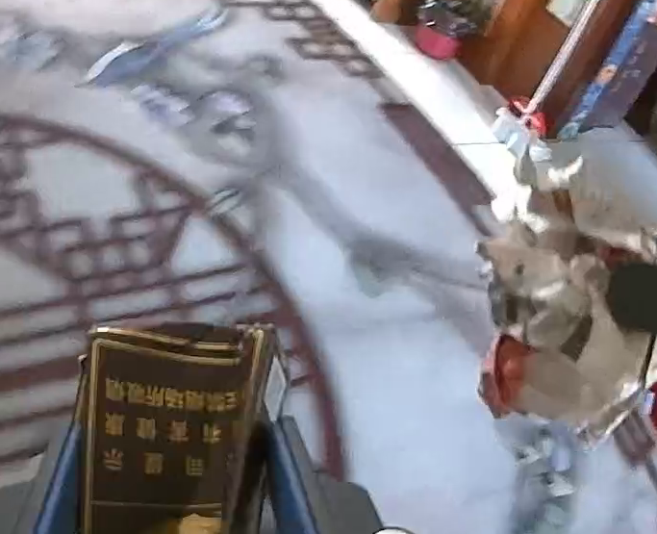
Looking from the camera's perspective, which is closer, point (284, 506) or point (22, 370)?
point (284, 506)

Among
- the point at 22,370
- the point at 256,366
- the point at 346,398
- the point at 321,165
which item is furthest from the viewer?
the point at 321,165

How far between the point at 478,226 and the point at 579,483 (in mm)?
202

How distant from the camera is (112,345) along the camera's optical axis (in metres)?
0.115

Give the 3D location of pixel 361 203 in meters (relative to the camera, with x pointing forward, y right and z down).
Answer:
(0.405, 0.023, -0.043)

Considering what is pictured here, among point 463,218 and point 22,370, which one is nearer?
point 22,370

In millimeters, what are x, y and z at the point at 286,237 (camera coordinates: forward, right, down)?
(358, -25, -18)

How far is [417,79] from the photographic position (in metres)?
2.351

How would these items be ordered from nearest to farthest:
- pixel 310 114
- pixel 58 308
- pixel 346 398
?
pixel 58 308
pixel 346 398
pixel 310 114

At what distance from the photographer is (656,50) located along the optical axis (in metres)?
2.506

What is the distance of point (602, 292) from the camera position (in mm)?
157

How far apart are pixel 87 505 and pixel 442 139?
1.509ft

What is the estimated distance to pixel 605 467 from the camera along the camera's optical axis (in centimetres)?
34.1

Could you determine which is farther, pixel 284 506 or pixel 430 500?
pixel 430 500

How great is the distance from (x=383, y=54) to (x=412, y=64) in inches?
5.41

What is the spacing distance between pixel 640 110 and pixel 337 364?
346.3 cm

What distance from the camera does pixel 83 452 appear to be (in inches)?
4.14

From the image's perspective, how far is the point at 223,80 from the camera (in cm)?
44.6

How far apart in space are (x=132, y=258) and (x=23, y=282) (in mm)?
60

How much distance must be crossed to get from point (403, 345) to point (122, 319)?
0.158 m

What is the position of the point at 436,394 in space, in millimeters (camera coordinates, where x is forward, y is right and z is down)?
(324, 62, 69)

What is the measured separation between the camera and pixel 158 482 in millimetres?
110

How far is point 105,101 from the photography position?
38.0cm
